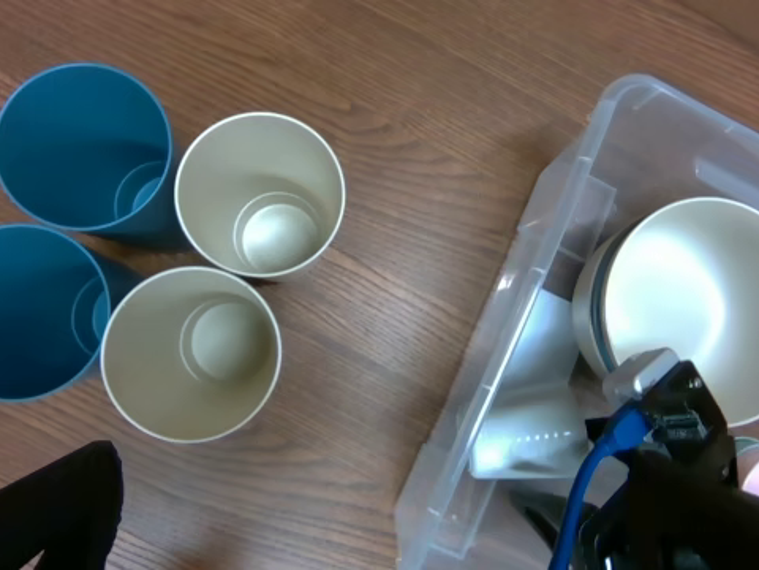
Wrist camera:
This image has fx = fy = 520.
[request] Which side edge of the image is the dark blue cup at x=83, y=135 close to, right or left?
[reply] Left.
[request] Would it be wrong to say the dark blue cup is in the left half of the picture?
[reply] No.
